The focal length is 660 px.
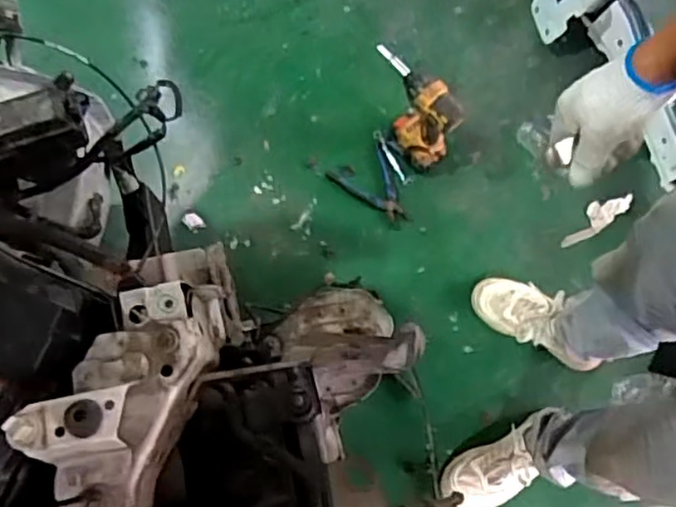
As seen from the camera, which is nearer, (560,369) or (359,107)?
(560,369)

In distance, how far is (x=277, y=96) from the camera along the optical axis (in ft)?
4.922

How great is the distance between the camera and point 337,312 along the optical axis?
1.093m

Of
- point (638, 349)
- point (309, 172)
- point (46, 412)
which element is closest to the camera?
point (46, 412)

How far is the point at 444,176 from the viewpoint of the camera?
1.432 metres

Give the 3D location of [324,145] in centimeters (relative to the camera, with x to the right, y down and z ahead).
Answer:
(-3.0, -24.0, 147.5)

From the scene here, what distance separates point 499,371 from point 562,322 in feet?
0.595

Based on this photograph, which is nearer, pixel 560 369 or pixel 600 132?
pixel 600 132

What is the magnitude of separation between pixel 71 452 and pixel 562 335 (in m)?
0.966

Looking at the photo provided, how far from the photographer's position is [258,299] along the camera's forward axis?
1393 millimetres

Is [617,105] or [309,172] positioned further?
[309,172]

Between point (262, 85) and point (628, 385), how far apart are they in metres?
0.997

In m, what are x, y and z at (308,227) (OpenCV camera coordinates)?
(-0.062, -0.055, 1.409)

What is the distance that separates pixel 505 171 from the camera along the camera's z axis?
1450 millimetres

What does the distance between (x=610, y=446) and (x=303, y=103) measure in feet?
3.252

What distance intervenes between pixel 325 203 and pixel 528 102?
1.735 feet

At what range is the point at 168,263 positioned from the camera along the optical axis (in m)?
0.781

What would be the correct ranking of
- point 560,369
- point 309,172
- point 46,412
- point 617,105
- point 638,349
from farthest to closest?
1. point 309,172
2. point 560,369
3. point 638,349
4. point 617,105
5. point 46,412

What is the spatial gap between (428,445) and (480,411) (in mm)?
122

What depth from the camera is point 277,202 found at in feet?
4.660

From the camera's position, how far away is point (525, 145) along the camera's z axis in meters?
1.428

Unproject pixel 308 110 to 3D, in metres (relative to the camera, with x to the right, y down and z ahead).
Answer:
(-0.066, -0.321, 1.491)

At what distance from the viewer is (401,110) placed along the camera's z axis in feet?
4.913
